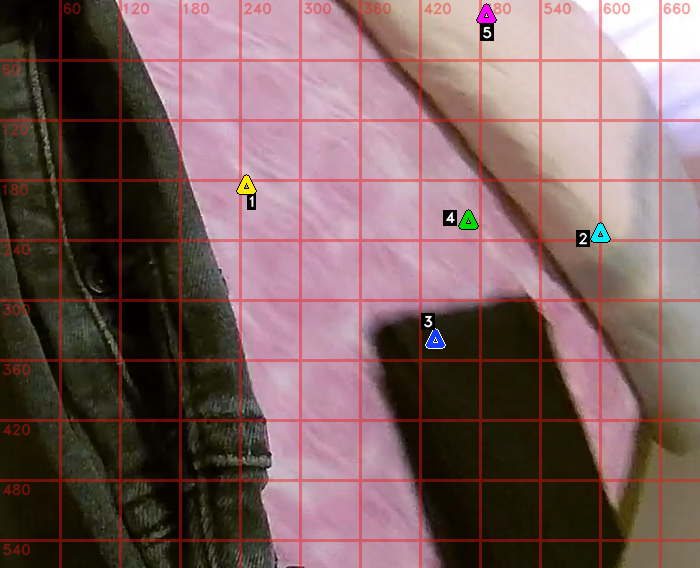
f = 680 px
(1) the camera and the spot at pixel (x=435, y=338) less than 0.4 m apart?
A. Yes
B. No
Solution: B.
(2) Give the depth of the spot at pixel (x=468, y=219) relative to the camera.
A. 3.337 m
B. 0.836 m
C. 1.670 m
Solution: B.
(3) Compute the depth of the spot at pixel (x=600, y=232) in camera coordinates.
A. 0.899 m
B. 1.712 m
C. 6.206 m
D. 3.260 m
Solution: A.
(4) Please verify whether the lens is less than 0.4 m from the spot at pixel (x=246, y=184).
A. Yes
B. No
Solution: B.
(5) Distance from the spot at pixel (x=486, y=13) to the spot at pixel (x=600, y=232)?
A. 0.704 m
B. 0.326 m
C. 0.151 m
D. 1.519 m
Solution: B.
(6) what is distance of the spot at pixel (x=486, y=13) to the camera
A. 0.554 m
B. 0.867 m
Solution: B.
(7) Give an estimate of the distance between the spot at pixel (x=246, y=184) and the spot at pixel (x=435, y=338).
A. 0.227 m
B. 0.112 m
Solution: A.
